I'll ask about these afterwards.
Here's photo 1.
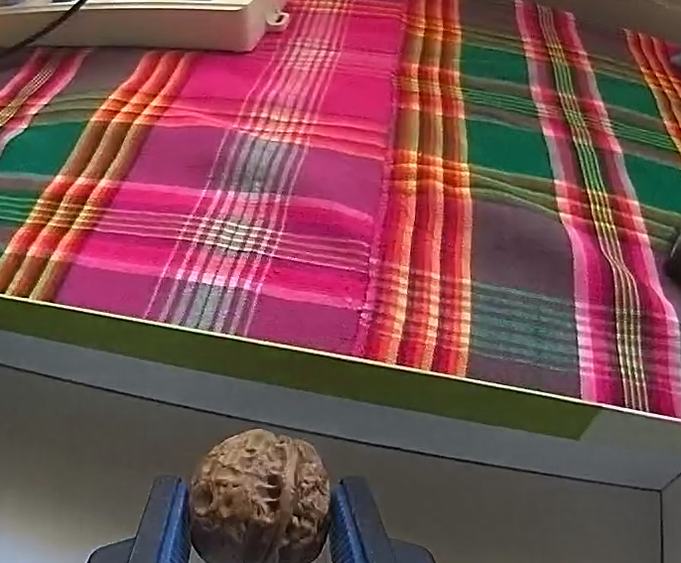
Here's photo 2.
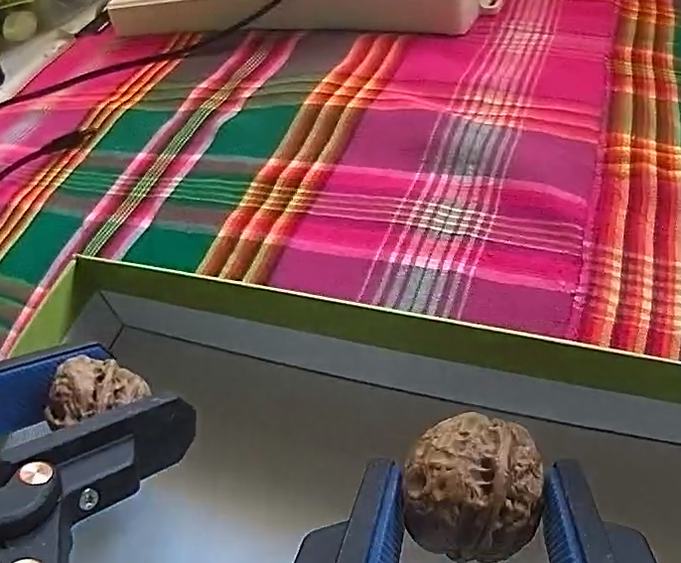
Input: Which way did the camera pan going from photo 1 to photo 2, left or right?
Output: left
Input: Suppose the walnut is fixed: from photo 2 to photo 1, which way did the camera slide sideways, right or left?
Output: right
